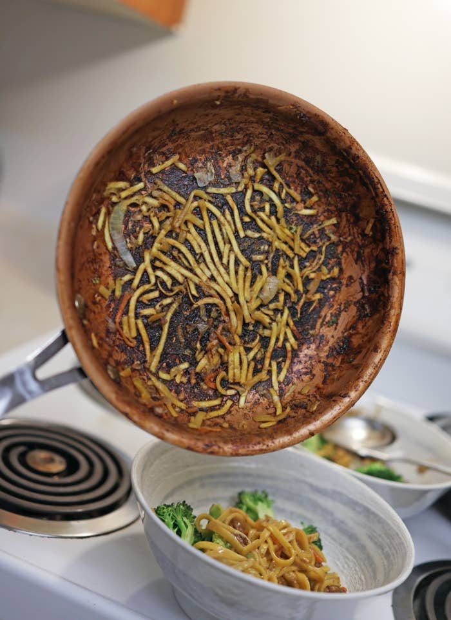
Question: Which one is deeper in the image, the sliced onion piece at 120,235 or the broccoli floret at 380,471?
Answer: My answer is the broccoli floret.

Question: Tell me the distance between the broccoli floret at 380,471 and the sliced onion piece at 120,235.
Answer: 37 cm or so.

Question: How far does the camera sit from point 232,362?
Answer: Depth: 81 cm.

